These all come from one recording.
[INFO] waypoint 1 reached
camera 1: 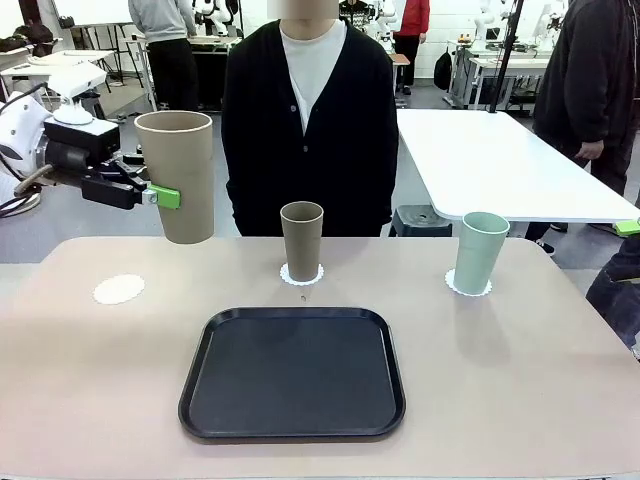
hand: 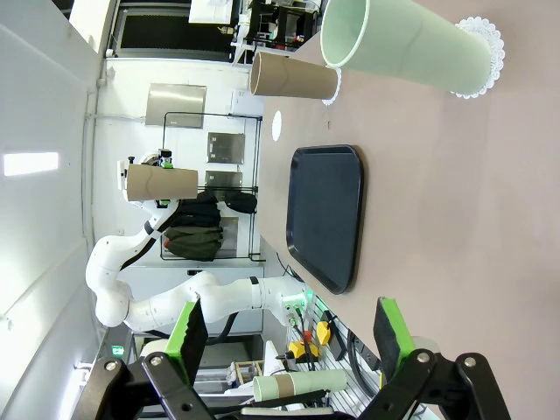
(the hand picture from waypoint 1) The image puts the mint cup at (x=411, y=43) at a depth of 0.21 m.
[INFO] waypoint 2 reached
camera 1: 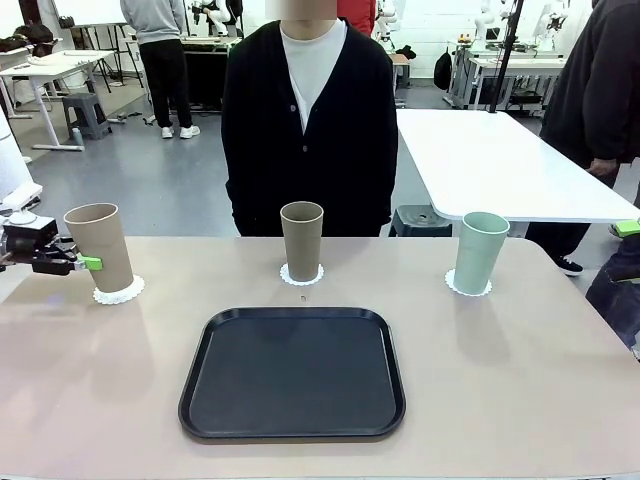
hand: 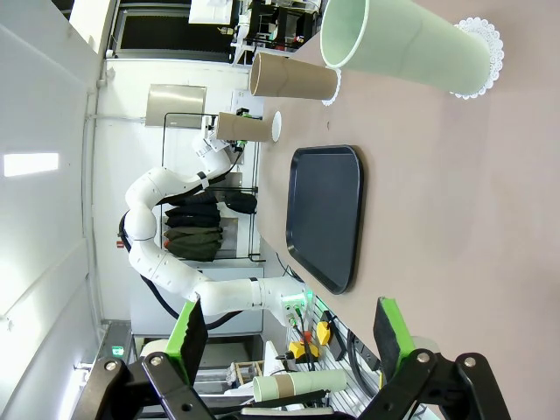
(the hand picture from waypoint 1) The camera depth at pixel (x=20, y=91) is 1.71 m.
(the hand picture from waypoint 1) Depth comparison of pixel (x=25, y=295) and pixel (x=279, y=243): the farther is pixel (x=25, y=295).
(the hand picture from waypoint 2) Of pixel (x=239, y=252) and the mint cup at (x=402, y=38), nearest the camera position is the mint cup at (x=402, y=38).
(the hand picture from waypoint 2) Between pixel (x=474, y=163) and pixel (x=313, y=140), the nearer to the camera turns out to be pixel (x=474, y=163).
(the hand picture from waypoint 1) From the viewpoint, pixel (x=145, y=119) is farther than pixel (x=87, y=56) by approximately 0.95 m.
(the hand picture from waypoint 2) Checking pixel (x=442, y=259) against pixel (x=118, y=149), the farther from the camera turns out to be pixel (x=118, y=149).
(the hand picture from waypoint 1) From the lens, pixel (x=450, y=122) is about 0.31 m away.
